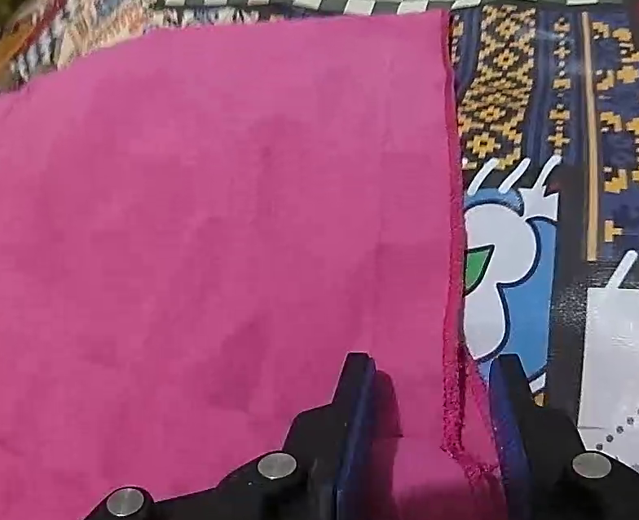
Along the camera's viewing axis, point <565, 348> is 0.113 m out.
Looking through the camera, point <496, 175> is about 0.147 m away.
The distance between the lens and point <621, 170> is 0.130 m.
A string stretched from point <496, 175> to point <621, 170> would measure 0.039 m.
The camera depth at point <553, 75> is 0.177 m.
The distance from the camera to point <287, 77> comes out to 0.201 m.
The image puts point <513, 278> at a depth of 0.129 m.
